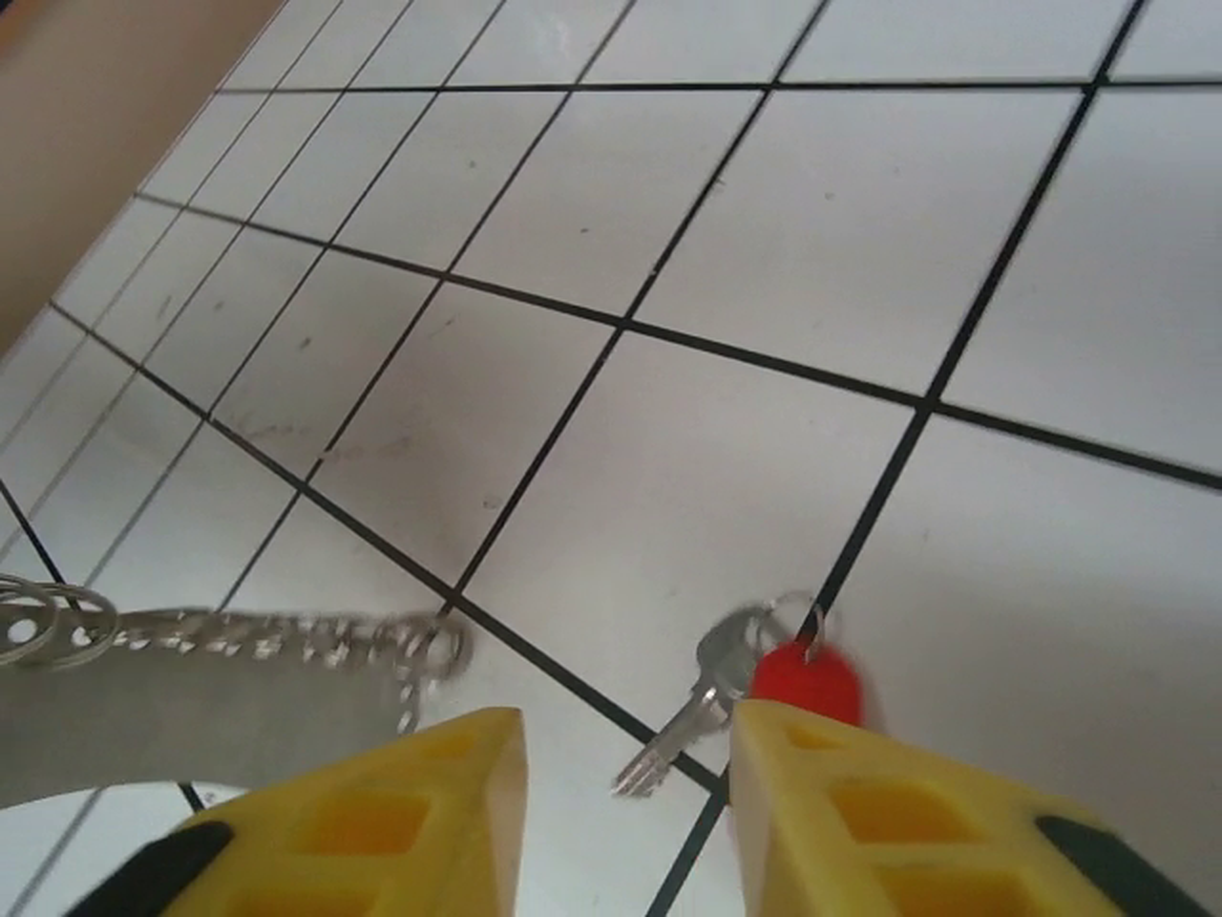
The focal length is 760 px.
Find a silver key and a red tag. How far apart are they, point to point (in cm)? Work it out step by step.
Silver key: at (728, 658), depth ~ 17.5 cm
Red tag: at (821, 686), depth ~ 15.5 cm
Difference in the image plane ~ 1.6 cm
Depth difference = 17.5 - 15.5 = 2.0 cm
Distance = sqrt(difference in the image plane**2 + depth difference**2) = sqrt(1.6**2 + 2.0**2) = 2.6 cm
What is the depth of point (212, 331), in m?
0.387
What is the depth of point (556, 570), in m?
0.211
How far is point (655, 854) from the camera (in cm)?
16.3
